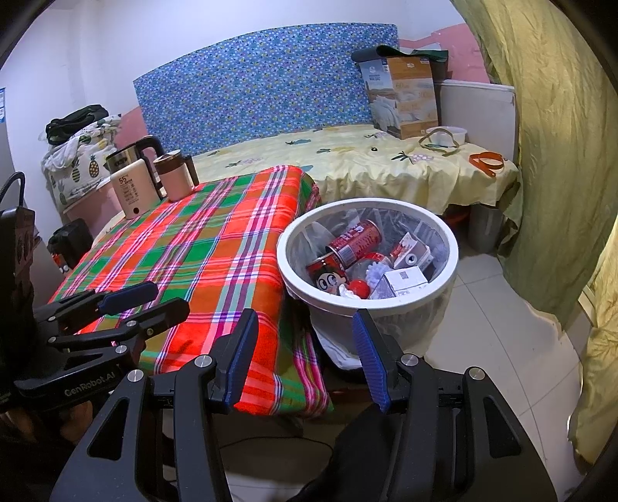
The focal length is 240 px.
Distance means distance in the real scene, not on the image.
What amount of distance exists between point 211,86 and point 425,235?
65.63 inches

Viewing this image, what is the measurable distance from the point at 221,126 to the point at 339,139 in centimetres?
84.3

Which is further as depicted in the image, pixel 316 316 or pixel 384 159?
pixel 384 159

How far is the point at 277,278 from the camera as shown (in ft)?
0.952

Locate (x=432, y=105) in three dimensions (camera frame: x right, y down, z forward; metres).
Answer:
(0.771, -0.892, 1.038)

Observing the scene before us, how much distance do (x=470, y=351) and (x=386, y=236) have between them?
577 millimetres

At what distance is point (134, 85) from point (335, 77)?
150.7cm

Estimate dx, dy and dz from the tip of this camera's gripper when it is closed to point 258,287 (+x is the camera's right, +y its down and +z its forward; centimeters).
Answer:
(-5.0, -0.2, 14.0)

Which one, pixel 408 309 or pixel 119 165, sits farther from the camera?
pixel 119 165

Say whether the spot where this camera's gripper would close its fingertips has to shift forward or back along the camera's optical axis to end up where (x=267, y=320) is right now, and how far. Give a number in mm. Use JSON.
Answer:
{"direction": "forward", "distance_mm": 112}

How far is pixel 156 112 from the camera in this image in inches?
50.46

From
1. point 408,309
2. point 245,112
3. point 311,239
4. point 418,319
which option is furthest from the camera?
point 245,112

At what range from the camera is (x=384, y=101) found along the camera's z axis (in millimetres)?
1133

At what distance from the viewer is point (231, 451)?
1.586 ft

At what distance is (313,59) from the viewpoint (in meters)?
1.183

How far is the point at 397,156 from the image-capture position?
2.565ft

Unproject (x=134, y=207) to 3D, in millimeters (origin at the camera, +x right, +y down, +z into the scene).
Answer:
(-505, -149, 583)

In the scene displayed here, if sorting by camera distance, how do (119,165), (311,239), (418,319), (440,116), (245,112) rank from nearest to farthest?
(418,319), (311,239), (119,165), (440,116), (245,112)

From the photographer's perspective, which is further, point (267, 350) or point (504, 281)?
point (504, 281)

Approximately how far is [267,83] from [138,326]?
1.678 meters

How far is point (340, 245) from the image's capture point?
0.366m

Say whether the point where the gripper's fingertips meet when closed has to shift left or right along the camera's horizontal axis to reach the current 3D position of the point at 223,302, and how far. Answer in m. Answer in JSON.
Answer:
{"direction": "left", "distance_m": 0.090}

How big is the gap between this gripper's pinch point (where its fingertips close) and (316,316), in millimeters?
141

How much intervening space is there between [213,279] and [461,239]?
120.0 cm

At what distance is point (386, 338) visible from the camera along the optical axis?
89 mm

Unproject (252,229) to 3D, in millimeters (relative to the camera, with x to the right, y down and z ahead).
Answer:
(-80, -45, 379)

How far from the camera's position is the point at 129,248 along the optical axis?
1.405ft
